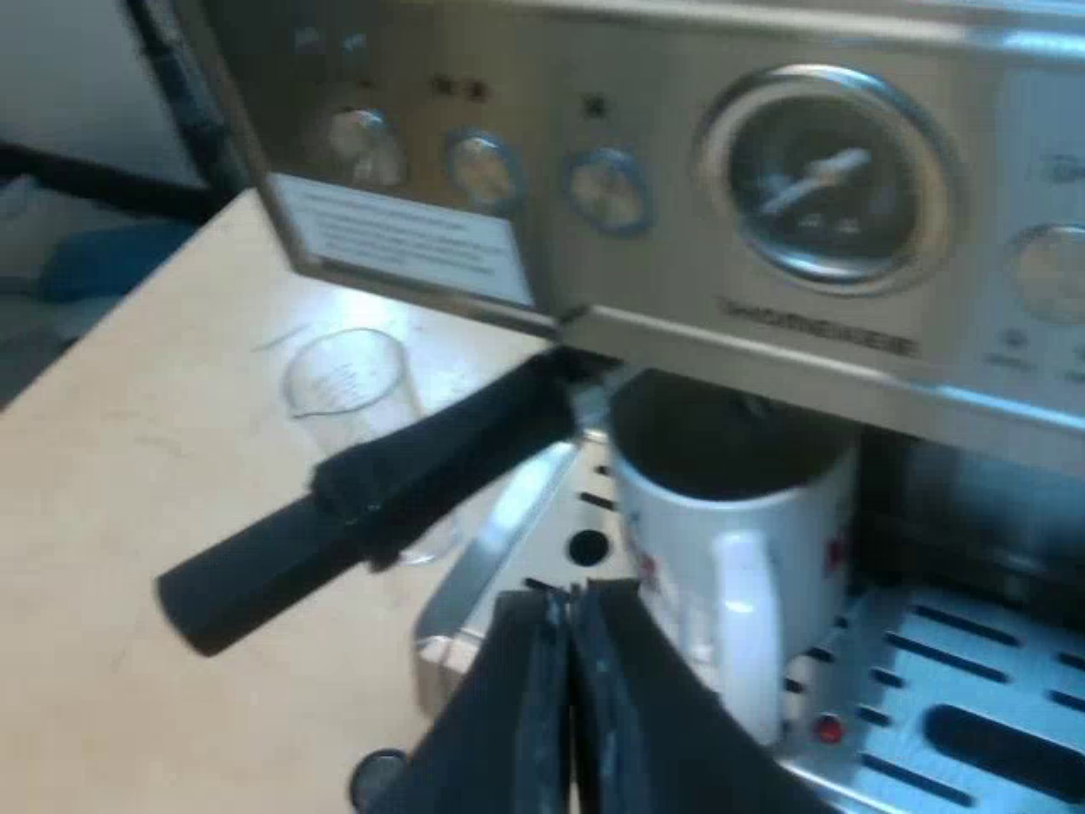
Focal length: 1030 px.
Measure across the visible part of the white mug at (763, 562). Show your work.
True size ≈ 7.4 cm
Edges: (629, 549), (845, 571)
Size in the image = sqrt((845 - 629)^2 + (571 - 549)^2) = 217 px
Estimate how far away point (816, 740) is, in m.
0.350
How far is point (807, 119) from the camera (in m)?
0.180
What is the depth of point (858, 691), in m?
0.361
